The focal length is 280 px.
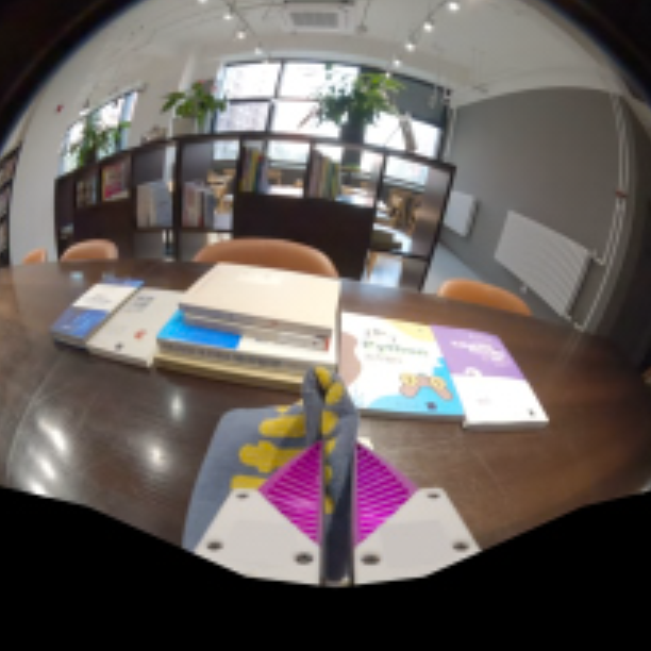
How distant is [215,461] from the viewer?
0.230 m

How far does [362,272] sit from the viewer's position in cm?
146.5

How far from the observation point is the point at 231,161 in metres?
4.696

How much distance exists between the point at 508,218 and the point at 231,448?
3598 millimetres

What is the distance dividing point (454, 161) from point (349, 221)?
4418 mm

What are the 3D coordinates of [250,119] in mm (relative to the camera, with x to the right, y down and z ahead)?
(-1597, -4286, 4447)

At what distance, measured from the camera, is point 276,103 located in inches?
167.71

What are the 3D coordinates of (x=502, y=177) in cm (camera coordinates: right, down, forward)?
(234.7, -202.8, 277.3)

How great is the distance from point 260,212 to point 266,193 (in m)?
0.108

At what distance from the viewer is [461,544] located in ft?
0.192

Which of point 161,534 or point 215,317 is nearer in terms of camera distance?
point 161,534

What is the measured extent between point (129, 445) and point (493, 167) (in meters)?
4.461

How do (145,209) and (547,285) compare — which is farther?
(547,285)

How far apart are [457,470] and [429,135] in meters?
6.009

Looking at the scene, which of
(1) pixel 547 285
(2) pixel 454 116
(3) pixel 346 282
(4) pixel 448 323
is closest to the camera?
(4) pixel 448 323

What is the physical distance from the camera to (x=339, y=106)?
1121 mm

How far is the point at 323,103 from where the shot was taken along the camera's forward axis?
1.152m

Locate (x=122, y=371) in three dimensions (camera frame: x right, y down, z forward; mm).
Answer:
(-306, 66, 332)

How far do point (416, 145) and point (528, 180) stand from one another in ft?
7.399

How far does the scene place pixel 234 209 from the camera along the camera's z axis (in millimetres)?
1341

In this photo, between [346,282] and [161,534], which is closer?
[161,534]

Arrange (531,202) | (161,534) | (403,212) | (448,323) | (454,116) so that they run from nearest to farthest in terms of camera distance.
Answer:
(161,534), (448,323), (531,202), (403,212), (454,116)

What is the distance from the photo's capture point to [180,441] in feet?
0.878
